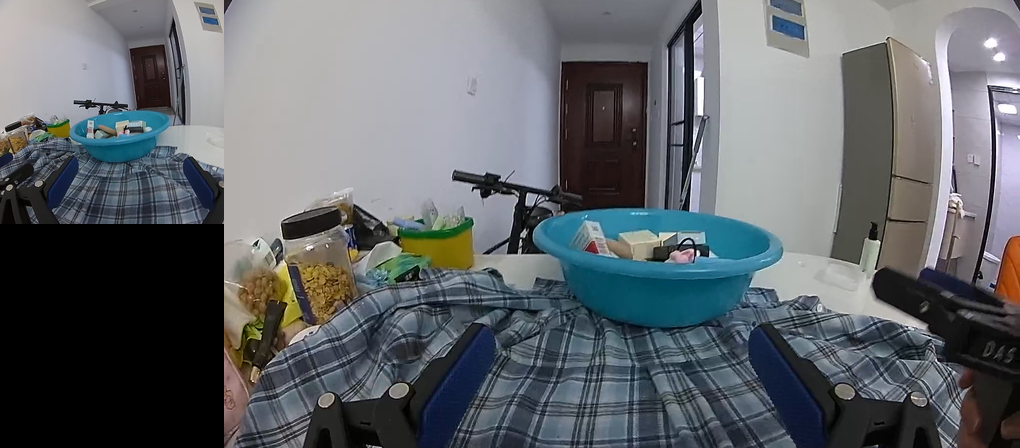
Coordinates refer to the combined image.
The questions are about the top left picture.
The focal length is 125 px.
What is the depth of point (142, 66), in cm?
389.2
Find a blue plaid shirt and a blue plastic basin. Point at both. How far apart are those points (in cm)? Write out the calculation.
Blue plaid shirt: pixel (134, 191), depth ≈ 23.6 cm
Blue plastic basin: pixel (118, 147), depth ≈ 29.5 cm
Offset across the image ≈ 9.5 cm
Depth offset = 29.5 − 23.6 = 5.9 cm
Distance = √(offset across the image² + depth offset²) = √(9.5² + 5.9²) = 11.2 cm
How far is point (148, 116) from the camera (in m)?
0.521
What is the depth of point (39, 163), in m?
0.306
